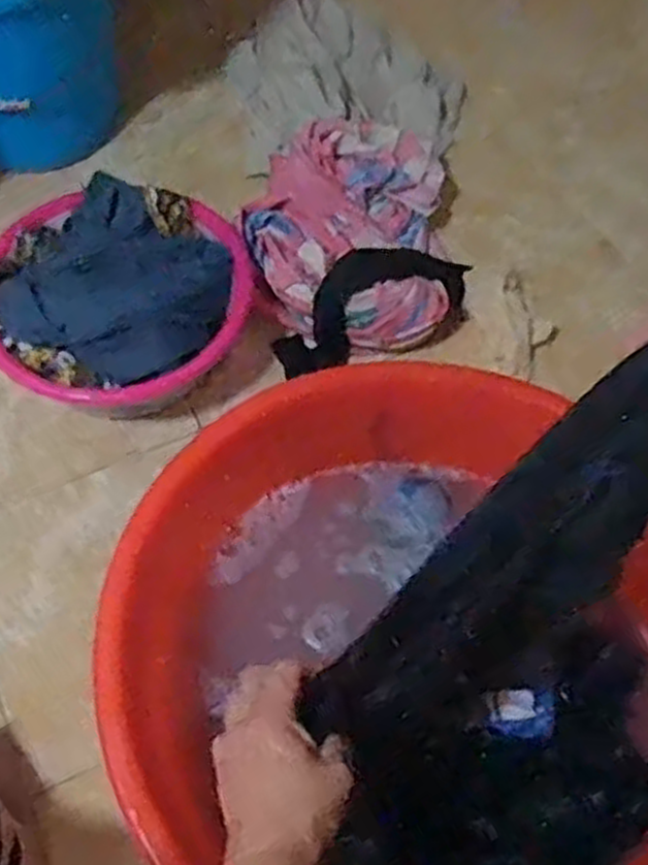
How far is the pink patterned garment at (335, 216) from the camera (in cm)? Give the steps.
Edges: (355, 121), (355, 350)
Actual size ≈ 28.6 cm
Apparent size = 350 − 121 = 229 px
Focal length ≈ 830 px
Distance from the camera = focal length × actual size / apparent size = 830 × 28.6 / 229 = 103.7 cm
